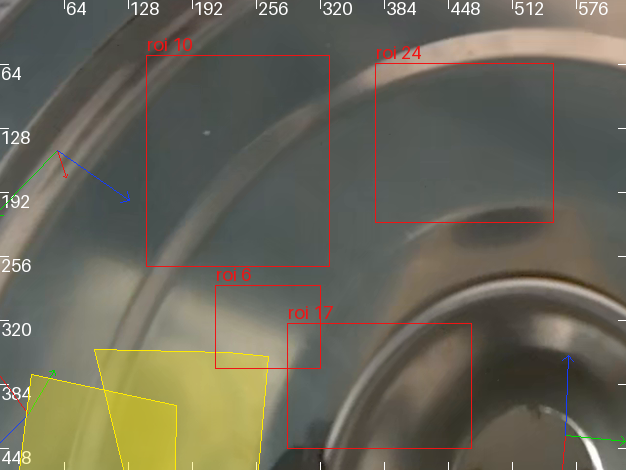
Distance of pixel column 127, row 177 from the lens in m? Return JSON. {"result_m": 0.147}
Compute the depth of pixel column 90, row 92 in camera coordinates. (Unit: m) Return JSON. {"result_m": 0.145}
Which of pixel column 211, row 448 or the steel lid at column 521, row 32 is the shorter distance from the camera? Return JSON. {"result": "steel lid at column 521, row 32"}
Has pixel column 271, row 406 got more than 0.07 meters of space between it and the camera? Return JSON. {"result": true}
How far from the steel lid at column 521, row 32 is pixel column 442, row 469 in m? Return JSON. {"result_m": 0.071}
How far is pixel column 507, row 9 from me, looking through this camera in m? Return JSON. {"result_m": 0.117}
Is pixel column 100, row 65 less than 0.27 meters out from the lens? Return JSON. {"result": true}
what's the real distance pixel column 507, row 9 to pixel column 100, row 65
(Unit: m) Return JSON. {"result_m": 0.080}
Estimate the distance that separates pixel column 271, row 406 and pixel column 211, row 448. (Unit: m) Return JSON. {"result_m": 0.013}
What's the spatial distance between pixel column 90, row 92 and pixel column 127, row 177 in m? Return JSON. {"result_m": 0.017}
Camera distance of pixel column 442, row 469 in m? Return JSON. {"result_m": 0.101}
